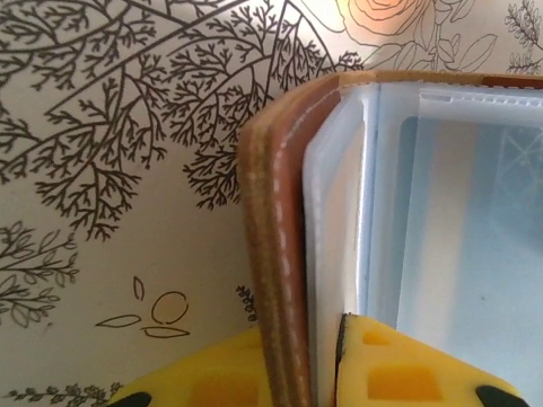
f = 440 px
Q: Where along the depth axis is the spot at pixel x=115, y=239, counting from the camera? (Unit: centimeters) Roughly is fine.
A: Roughly 8 cm.
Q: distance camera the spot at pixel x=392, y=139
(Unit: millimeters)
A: I'd estimate 99 mm.
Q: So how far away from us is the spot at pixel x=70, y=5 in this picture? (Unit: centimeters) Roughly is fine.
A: That's 6 cm.
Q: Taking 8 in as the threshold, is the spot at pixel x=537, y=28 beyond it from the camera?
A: no
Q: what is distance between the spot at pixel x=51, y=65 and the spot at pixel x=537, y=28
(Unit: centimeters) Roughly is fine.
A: Estimated: 15 cm.
